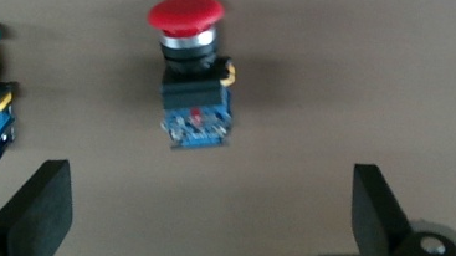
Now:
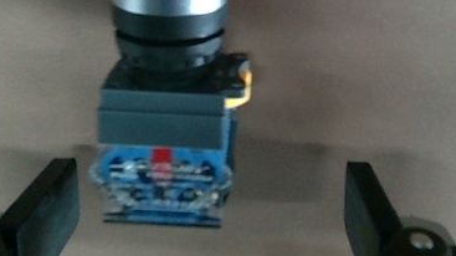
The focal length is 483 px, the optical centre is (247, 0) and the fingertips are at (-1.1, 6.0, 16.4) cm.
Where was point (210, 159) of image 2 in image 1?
[218, 111]
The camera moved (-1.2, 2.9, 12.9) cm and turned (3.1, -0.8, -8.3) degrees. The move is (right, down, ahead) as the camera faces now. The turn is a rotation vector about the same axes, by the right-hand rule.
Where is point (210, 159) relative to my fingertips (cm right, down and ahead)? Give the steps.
Same point in image 1: (218, 111)
Lens distortion: small
With the camera's turn undone = (218, 111) rotated by (-3.1, 0.8, 8.3) degrees = (207, 134)
Disparity in y = 134 - 159 = -25 px
Pixels from centre = 134 - 0 = 134 px
Depth = (focal length · move down - pixels from centre · move ahead) / disparity = (483 · 2.9 - 134 · 12.9) / (-25) = (1400.7 - 1728.6) / (-25) = -327.9 / (-25) = 13.1 cm
Right of the camera = (x - centre x) · depth / focal length = (210 - 247) · 13.1 / 483 = -1.0 cm
Down from the camera = (y - centre y) · depth / focal length = (159 - 0) · 13.1 / 483 = 4.3 cm
From the fingertips = (right, down, depth) - fingertips = (-1.0, 4.3, 13.1) - (-1.1, 6.0, 16.4) = (0.1, -1.7, -3.3) cm
If I closed now, would that point be between the fingertips? no
